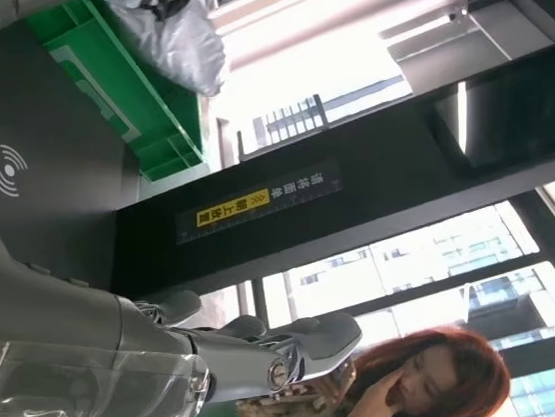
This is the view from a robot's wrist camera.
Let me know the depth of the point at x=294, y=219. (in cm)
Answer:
49.2 cm
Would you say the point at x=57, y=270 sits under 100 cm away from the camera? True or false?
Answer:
true
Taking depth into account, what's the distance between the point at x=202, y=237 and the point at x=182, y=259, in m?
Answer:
0.034 m
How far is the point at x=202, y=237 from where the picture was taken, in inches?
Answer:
20.6 in
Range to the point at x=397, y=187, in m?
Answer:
0.466 m
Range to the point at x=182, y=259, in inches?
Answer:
20.1 in
